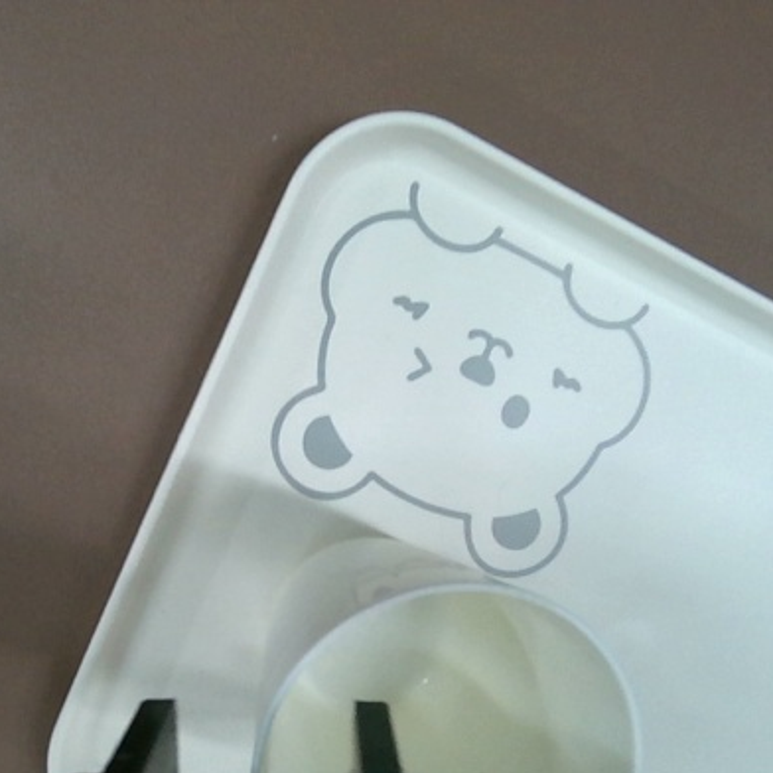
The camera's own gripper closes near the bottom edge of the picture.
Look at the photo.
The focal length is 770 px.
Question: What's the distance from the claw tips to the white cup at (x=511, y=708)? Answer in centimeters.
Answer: Around 6.9 centimeters.

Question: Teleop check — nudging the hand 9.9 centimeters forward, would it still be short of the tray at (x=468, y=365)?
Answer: No.

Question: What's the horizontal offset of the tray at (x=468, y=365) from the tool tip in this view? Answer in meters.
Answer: Right by 0.054 meters.

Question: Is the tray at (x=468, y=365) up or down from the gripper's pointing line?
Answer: Up.

